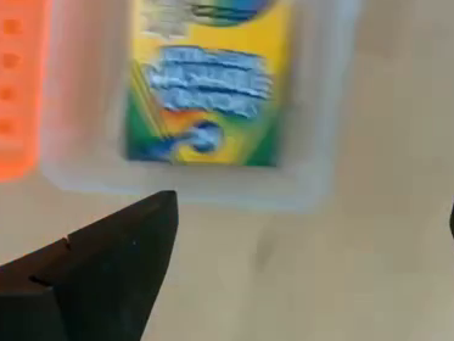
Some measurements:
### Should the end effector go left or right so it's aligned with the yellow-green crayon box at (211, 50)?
Left.

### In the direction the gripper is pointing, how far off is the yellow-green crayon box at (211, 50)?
Roughly 7.6 centimetres.

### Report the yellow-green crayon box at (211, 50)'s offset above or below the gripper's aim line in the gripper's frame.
Up by 3.6 centimetres.

